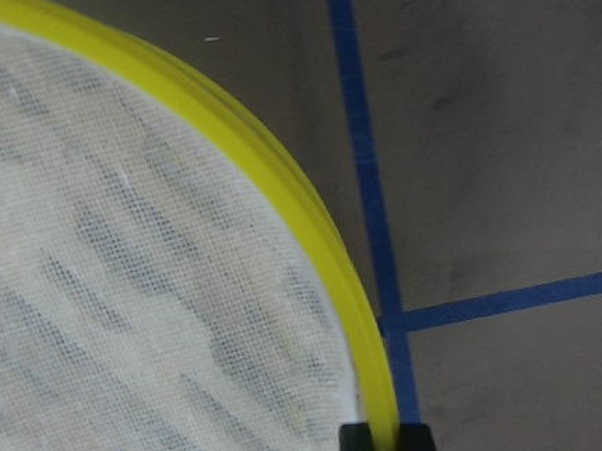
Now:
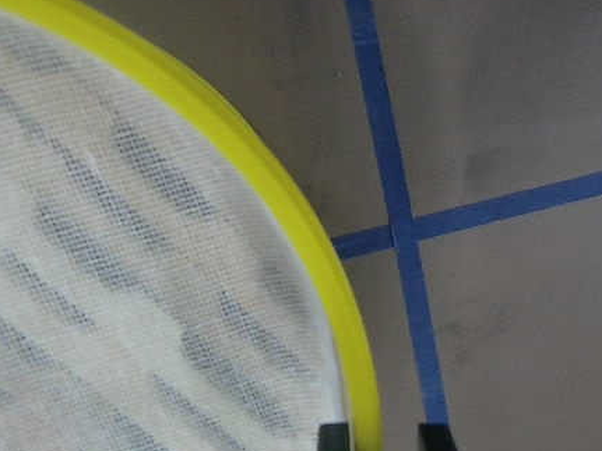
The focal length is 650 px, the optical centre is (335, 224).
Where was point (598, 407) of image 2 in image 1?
out of view
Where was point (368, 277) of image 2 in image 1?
hidden
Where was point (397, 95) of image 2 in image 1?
[392, 206]
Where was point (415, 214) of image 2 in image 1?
[405, 308]
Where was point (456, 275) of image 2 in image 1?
[442, 364]
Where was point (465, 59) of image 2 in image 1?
[454, 176]
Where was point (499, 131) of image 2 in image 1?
[483, 239]
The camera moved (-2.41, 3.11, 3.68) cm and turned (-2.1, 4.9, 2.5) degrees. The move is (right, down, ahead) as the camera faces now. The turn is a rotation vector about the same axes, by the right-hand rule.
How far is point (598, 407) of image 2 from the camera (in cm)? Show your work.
Same point in image 1: out of view, so can't triangulate
Depth by eye ≈ 29.7 cm
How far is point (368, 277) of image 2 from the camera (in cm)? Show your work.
Same point in image 1: hidden, so can't triangulate
Depth by eye ≈ 26.7 cm
